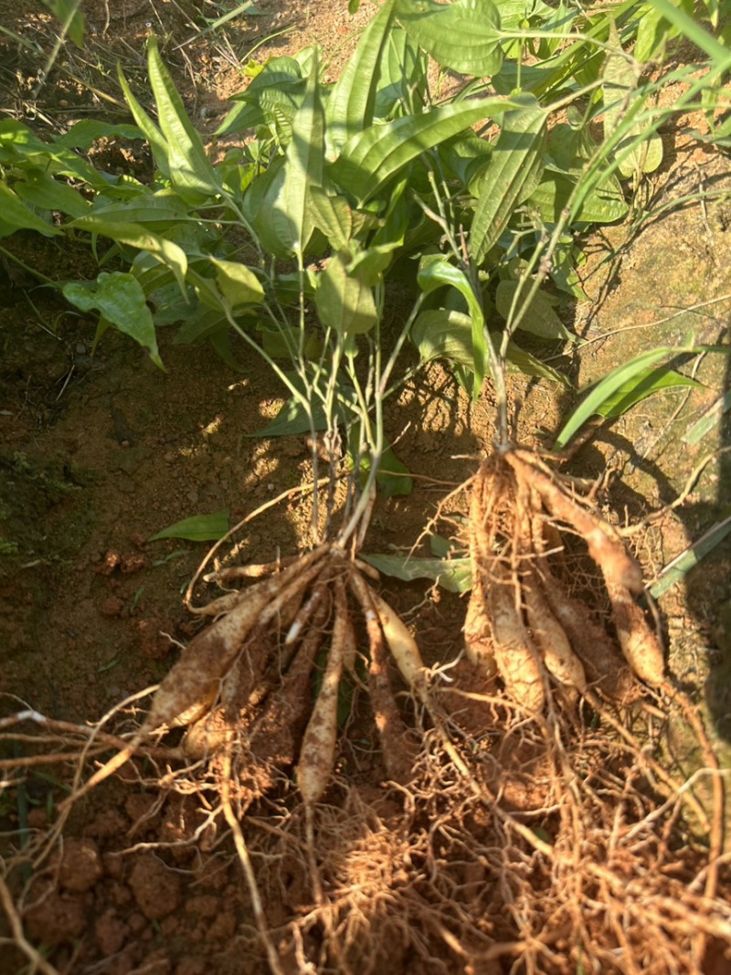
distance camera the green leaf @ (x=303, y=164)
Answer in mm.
555 millimetres
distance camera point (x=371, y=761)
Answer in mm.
552 millimetres
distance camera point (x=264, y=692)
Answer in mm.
561 millimetres
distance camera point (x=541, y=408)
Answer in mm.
645 millimetres
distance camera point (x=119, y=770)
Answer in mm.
541 millimetres
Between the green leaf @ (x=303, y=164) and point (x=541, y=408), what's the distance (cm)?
19.6 centimetres
